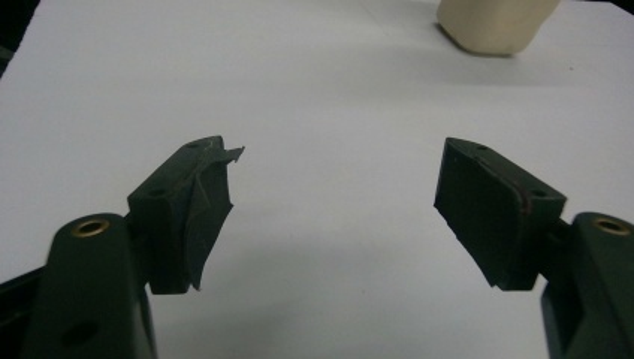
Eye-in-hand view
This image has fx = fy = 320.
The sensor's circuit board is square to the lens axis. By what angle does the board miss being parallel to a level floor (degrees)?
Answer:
43
